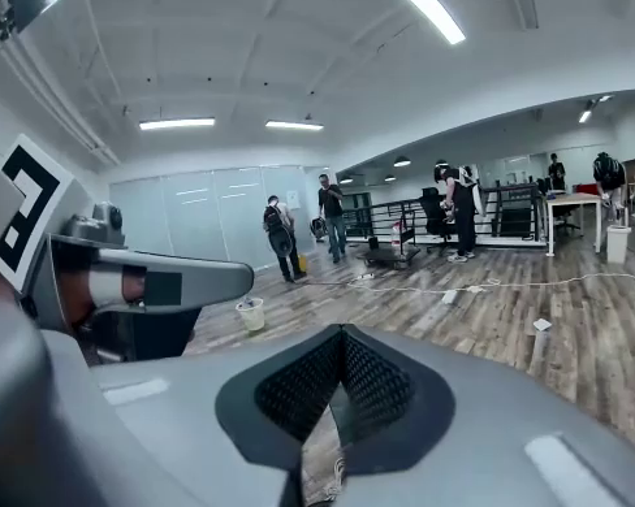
- Nearer to camera: the point at column 472, row 102, or the point at column 415, row 87? Answer in a sentence.
- It's the point at column 472, row 102.
- distance from camera to the point at column 271, row 302? In meters, please. Round it. Answer in a sentence.
- I'd estimate 2.6 m.
- For my depth test, please say which of the point at column 424, row 329 and the point at column 435, row 278 is the farther object. Answer in a sentence.
- My answer is the point at column 435, row 278.
- Need depth of the point at column 279, row 142 from the camera. In meters, please. Round it. Answer in a sentence.
- I'd say 4.4 m.
- Is the point at column 515, row 246 less than 3.7 m away from where the picture was taken?
- yes
- I'd like to know the distance between the point at column 435, row 278 and the point at column 424, row 329. In meters, please. Round it. Tell me briefly.
- Straight line: 1.0 m.
- What is the direct line distance between the point at column 472, row 102 and the point at column 279, row 142? In meters, please. Round it. Tell me briefly.
- 4.2 m or so.
